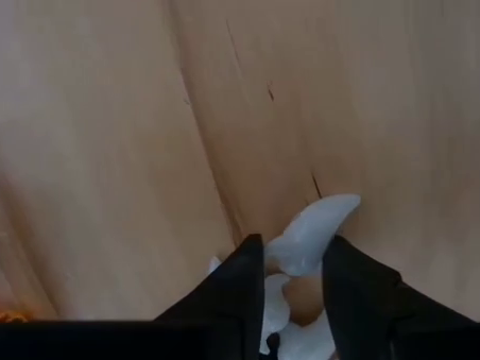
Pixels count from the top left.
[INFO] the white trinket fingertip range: 0.9 cm
